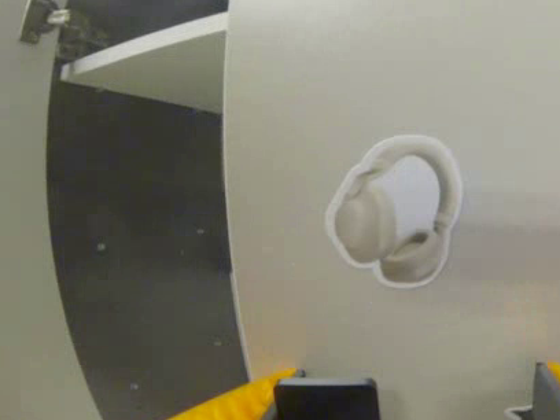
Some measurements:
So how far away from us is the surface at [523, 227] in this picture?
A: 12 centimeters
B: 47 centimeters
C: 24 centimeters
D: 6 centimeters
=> A
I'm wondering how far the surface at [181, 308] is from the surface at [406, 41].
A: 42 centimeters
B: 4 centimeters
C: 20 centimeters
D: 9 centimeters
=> A
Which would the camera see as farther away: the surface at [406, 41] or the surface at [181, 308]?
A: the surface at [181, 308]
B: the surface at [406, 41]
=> A
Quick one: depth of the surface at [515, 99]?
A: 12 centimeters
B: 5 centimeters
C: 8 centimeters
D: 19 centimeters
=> A
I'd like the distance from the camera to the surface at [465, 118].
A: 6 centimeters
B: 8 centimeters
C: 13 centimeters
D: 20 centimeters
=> C
